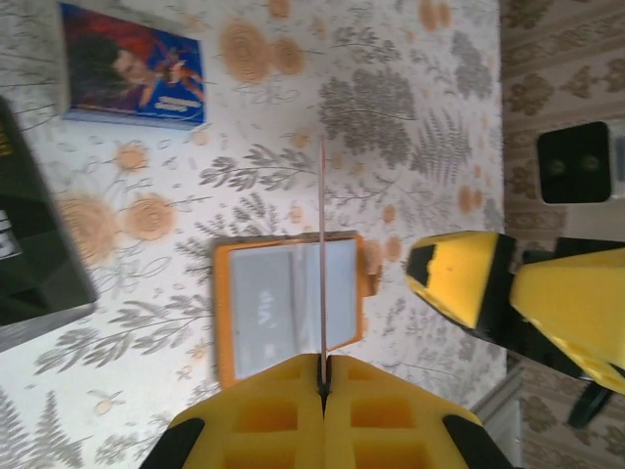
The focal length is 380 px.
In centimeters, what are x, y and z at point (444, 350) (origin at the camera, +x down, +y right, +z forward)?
(15.1, 16.9, 49.8)

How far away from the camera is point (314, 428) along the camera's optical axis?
0.06 m

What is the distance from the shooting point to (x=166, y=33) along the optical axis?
8.55 inches

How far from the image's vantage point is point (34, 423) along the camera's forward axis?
201mm

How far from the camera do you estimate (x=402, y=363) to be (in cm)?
43.3

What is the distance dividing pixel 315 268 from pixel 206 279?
9.7cm

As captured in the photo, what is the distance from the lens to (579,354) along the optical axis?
5.44 inches

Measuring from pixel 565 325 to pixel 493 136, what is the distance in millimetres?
533

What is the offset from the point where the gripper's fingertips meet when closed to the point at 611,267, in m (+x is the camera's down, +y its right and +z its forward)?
(-0.024, 0.095, 0.029)

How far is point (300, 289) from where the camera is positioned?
31.3cm

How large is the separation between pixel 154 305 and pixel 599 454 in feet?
2.43

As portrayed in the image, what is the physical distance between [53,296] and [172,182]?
4.37 inches

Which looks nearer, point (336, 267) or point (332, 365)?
point (332, 365)

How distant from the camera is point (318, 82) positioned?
0.34m

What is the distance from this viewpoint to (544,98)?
0.62 metres

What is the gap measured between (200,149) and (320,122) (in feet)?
0.40

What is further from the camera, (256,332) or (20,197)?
(256,332)

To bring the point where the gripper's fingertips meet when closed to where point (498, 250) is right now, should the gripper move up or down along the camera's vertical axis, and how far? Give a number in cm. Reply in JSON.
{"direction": "up", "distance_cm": 2.5}

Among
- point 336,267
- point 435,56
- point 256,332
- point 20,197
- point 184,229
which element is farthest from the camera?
point 435,56

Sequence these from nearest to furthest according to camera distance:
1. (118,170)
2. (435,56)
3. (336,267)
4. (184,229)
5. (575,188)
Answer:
(575,188), (118,170), (184,229), (336,267), (435,56)

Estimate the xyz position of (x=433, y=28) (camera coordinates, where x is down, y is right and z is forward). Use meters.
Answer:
(-0.252, 0.143, 0.462)

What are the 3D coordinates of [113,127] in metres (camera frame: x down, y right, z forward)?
(-0.064, -0.120, 0.224)

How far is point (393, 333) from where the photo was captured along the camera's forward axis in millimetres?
418

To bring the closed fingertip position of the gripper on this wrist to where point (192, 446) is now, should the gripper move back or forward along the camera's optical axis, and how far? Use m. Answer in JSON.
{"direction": "back", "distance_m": 0.038}

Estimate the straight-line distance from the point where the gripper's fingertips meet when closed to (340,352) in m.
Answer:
0.28

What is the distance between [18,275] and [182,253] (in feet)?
0.35

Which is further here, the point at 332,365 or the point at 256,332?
the point at 256,332
